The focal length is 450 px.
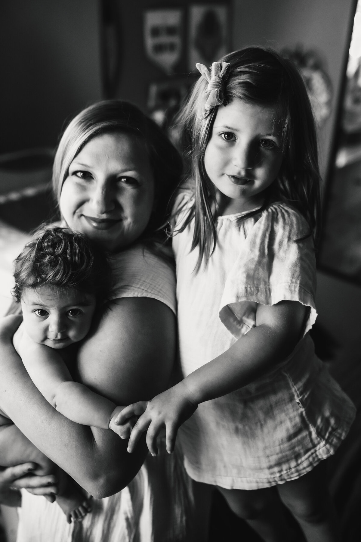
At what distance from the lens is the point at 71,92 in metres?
3.23

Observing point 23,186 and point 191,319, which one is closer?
point 191,319

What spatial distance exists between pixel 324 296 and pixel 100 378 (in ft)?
8.56

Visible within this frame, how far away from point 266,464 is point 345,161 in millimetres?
2849

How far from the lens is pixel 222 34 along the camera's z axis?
136 inches

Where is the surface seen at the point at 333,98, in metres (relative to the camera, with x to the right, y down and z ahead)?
(1.02, -1.15, 3.01)

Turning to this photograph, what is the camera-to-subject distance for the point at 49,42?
3.01 meters

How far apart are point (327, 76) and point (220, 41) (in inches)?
37.3

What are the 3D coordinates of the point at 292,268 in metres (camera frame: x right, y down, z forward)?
(0.19, 0.00, 0.75)

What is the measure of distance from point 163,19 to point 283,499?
322cm

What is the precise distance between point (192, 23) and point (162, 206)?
114 inches

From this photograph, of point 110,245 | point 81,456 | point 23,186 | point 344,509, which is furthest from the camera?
point 23,186

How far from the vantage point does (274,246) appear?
2.57ft

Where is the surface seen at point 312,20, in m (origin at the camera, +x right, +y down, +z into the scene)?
(0.87, -1.66, 2.99)

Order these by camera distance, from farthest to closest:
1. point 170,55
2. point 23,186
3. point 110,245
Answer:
point 170,55 → point 23,186 → point 110,245

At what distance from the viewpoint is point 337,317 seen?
9.22 feet

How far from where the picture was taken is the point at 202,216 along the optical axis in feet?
2.82

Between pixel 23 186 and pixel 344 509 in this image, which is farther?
pixel 23 186

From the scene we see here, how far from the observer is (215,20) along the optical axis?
3389 mm

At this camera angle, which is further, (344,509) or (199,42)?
(199,42)

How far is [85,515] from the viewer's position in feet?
3.10

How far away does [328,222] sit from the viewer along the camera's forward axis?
138 inches

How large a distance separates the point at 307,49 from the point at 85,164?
277 centimetres
